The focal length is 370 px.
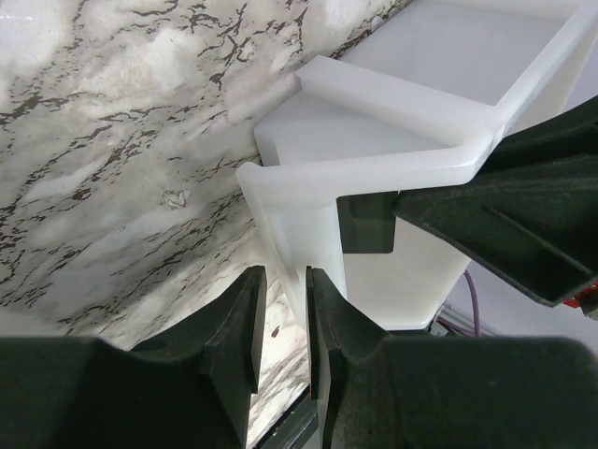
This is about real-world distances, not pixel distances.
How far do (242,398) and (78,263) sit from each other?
64mm

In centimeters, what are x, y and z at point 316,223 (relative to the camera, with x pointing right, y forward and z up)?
(0.5, 12.6, 0.2)

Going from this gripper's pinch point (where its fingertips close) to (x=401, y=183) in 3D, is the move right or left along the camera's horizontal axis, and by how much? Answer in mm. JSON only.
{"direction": "right", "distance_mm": 35}

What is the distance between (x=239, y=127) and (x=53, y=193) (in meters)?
0.07

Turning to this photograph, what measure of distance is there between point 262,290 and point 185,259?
0.109 ft

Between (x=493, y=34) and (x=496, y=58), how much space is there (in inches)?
0.78

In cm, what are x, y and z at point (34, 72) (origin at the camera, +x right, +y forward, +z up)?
(-6.0, 8.1, 3.5)

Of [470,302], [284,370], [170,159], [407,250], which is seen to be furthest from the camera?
[470,302]

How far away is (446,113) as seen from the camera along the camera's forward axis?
11.2cm

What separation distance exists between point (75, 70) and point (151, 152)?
0.03 m

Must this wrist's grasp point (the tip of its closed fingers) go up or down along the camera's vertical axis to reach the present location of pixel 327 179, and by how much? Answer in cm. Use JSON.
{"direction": "up", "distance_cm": 3.4}

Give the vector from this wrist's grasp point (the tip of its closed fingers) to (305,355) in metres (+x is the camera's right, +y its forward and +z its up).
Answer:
(0.009, 0.162, -0.089)

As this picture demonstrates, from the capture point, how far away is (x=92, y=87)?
0.300ft

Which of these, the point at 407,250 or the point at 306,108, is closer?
the point at 306,108

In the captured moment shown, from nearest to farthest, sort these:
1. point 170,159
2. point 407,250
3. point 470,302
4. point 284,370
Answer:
point 170,159
point 407,250
point 284,370
point 470,302

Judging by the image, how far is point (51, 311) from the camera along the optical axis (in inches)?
4.37

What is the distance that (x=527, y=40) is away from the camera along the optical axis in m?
0.13

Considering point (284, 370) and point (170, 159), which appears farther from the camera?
point (284, 370)

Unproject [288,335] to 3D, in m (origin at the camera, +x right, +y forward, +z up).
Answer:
(-0.010, 0.263, -0.076)

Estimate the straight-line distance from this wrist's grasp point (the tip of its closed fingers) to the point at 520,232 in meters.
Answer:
0.10

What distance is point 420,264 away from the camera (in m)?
0.20

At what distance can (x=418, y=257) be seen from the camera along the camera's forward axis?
20.5 centimetres

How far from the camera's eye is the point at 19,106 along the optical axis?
0.08 meters

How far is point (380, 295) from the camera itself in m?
0.19

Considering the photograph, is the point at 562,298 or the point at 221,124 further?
the point at 562,298

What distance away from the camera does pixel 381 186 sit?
0.352 feet
